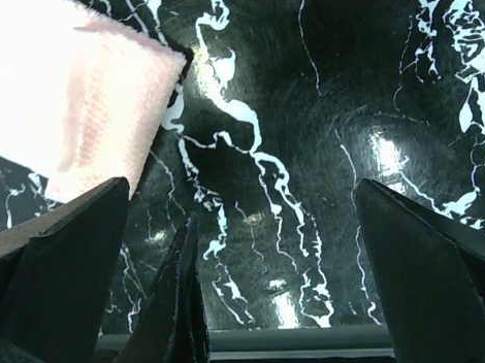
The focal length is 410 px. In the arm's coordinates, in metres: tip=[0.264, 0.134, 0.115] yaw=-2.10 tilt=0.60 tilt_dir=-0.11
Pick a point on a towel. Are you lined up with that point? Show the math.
Towel: at (31, 75)
Where the gripper would land if lowered vertically: (289, 116)
Error right in the image ≈ -0.169 m
Error up in the image ≈ 0.021 m
Image right, in the arm's axes = (cos(yaw), sin(yaw)) = (cos(-2.10), sin(-2.10)) = (-0.505, -0.863)
Image up, in the arm's axes = (-sin(yaw), cos(yaw)) = (0.863, -0.505)
Move = error right × image right + error up × image up = -0.169 × (-0.505, -0.863) + 0.021 × (0.863, -0.505) = (0.103, 0.135) m
Target = tip + move = (0.264, 0.134) + (0.103, 0.135) = (0.367, 0.269) m
Distance to move = √(0.103² + 0.135²) = 0.170 m
Lined up (within 0.02 m)? 0.170 ≥ 0.02, so no
